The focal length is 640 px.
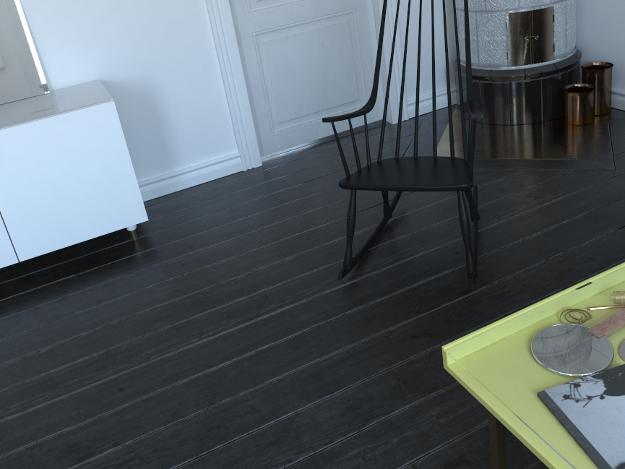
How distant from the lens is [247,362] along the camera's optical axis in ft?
7.36

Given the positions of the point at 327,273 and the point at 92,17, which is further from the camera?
the point at 92,17

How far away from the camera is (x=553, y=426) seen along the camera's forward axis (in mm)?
10151

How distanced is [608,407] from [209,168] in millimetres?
8854

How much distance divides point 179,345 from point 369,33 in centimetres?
238

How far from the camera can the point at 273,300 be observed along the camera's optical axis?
255 centimetres

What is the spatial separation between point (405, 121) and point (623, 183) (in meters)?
1.54

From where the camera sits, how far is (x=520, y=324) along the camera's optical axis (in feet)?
35.7

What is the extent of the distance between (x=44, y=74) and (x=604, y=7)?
10.2ft

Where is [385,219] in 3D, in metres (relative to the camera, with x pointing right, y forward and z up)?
(0.33, 2.90, 0.07)

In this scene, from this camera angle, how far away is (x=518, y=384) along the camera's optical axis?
34.3ft

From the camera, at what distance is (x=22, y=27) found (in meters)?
3.02

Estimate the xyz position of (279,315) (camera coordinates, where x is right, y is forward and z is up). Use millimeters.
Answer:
(-126, 2455, -304)

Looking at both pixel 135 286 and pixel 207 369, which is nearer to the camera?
pixel 207 369

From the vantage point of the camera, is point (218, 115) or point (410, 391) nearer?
point (410, 391)

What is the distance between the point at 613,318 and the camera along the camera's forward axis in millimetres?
10824

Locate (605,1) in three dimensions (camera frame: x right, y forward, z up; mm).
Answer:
(1684, 3543, 1338)

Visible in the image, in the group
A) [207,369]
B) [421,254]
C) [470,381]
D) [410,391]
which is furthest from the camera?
[421,254]

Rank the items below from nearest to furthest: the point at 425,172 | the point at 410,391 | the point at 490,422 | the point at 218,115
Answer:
the point at 490,422 → the point at 410,391 → the point at 425,172 → the point at 218,115

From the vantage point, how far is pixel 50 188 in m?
2.86

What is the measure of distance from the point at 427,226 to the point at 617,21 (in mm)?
1818

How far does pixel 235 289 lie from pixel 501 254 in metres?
1.09

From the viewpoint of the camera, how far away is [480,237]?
8.90ft
